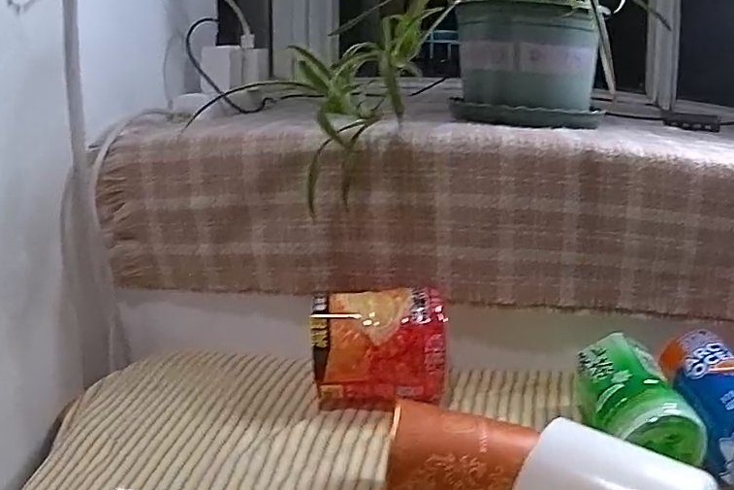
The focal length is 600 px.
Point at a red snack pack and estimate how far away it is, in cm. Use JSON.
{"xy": [382, 348], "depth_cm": 41.2}
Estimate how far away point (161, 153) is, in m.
0.45
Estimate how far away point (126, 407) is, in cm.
44.1
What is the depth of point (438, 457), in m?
0.30
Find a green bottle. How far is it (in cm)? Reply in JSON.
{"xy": [633, 391], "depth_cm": 34.8}
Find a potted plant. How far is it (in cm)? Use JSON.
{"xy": [527, 44], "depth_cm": 46.7}
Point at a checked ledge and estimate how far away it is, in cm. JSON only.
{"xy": [542, 222], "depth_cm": 43.5}
